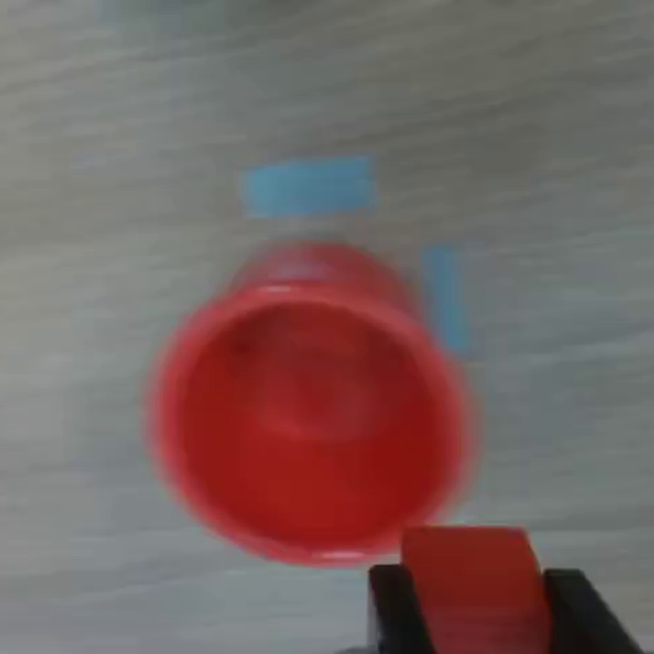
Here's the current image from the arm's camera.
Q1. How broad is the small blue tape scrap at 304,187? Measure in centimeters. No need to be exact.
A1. 2 cm

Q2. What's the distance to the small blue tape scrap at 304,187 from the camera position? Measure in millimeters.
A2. 291 mm

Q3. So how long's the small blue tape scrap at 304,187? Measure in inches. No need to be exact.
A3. 2 in

